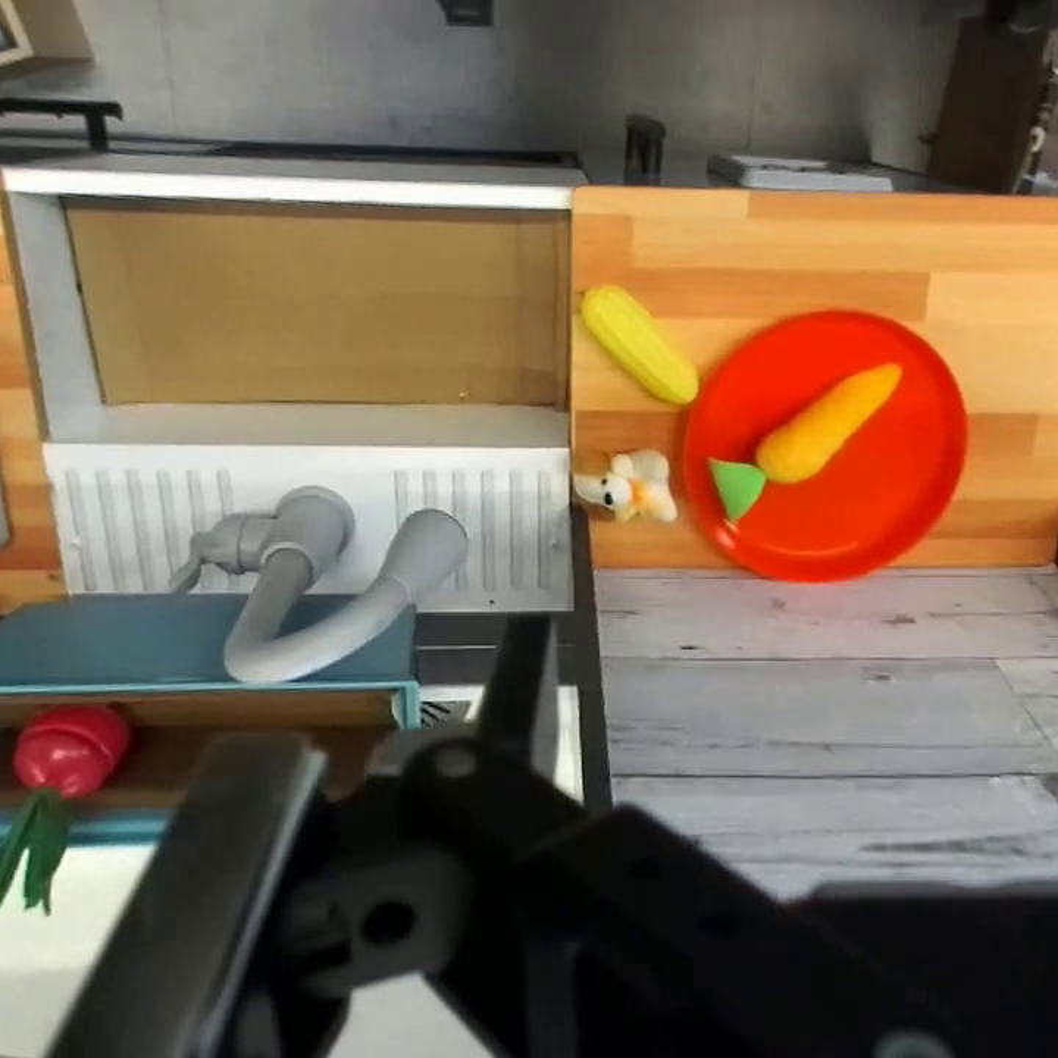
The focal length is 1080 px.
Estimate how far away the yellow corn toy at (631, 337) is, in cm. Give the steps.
True size ≈ 9.3 cm
Endpoints: (586, 289), (691, 400)
Size in pixels = √((691 − 586)² + (400 − 289)²) = 153 px
Distance from the camera = focal length × true size ÷ size in pixels = 1080 × 9.3 ÷ 153 = 65.6 cm
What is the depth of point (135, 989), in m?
0.083
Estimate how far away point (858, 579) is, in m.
0.728
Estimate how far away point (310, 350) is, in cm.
73.9
